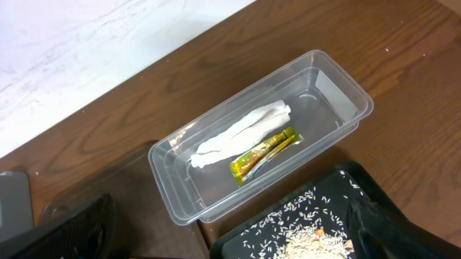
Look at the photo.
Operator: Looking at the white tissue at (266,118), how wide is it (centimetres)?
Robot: That'd be about 5.1 cm.
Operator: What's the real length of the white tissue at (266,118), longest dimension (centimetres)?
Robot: I make the white tissue at (266,118) about 19.8 cm.
